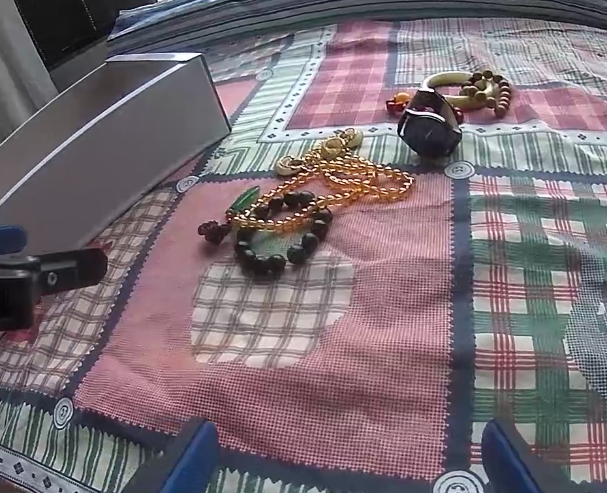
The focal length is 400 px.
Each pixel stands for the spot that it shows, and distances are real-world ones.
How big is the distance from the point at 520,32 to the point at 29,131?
2.479 ft

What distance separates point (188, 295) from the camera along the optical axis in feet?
0.909

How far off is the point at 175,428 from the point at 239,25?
2.321ft

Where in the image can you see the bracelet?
[272, 262]

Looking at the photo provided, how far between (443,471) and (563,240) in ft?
0.545

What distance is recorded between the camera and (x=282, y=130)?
1.329 ft

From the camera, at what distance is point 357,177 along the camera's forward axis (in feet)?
1.042

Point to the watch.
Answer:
(430, 129)

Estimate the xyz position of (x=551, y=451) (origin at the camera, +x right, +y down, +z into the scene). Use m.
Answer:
(0.116, 0.093, 0.144)

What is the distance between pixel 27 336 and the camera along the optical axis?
0.996ft

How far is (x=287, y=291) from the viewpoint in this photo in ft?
0.837

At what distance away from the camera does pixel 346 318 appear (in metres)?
0.226

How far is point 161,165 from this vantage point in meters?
0.393

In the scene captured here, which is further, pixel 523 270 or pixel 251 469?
pixel 523 270

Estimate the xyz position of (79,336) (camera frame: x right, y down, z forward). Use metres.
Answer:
(-0.182, 0.065, 0.281)

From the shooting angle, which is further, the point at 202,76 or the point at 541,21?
the point at 541,21

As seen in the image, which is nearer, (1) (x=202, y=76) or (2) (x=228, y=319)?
(2) (x=228, y=319)

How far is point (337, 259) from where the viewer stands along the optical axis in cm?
26.0

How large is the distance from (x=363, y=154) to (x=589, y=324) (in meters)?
0.227
